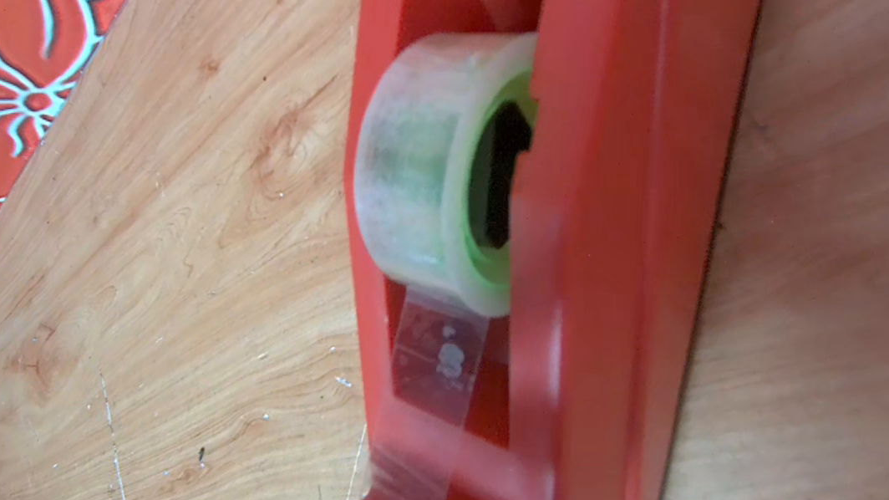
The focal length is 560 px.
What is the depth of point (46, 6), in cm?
36.6
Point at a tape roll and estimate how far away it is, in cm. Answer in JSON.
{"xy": [421, 169], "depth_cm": 8.7}
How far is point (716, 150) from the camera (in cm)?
11.4
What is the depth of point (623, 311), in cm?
9.9
